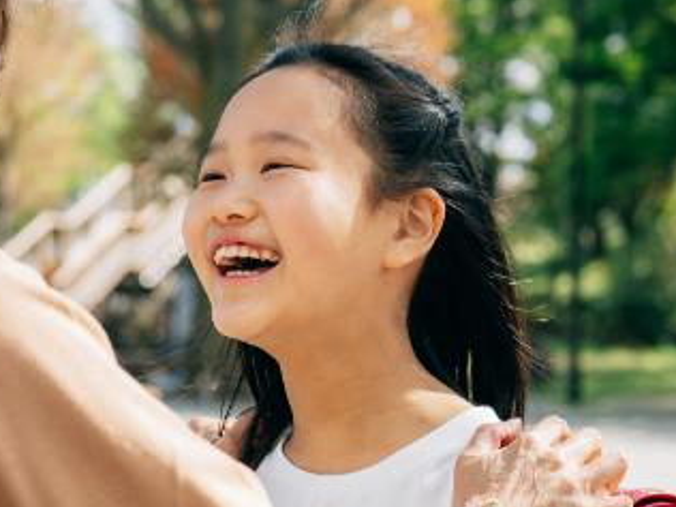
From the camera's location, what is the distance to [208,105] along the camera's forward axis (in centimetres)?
1856

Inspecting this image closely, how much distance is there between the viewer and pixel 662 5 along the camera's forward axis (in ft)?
107

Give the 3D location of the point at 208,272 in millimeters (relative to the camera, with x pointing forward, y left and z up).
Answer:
(2461, 161, -24)

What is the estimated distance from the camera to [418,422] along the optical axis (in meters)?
2.51

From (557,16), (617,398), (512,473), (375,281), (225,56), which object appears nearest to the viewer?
(512,473)

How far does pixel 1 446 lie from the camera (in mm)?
1577

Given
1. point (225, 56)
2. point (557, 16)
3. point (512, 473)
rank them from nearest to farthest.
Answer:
point (512, 473) < point (225, 56) < point (557, 16)

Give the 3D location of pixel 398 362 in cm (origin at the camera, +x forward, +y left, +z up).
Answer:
(258, -8, -14)

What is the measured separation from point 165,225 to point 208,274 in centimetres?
2173

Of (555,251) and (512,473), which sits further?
(555,251)

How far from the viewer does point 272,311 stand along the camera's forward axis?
7.98 feet

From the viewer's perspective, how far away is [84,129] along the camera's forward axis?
1961 inches

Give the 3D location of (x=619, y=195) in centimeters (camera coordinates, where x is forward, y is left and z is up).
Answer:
(3649, -521, 107)

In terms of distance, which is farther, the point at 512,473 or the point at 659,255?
the point at 659,255

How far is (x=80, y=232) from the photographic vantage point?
78.8 ft

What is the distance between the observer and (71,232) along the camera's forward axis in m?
23.1

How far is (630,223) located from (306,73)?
37565mm

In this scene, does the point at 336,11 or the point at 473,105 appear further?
the point at 473,105

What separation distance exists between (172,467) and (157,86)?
127 feet

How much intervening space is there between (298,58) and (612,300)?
36663 mm

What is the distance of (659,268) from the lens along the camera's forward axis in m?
38.3

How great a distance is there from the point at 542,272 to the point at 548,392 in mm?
12328

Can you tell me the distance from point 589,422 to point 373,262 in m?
20.5
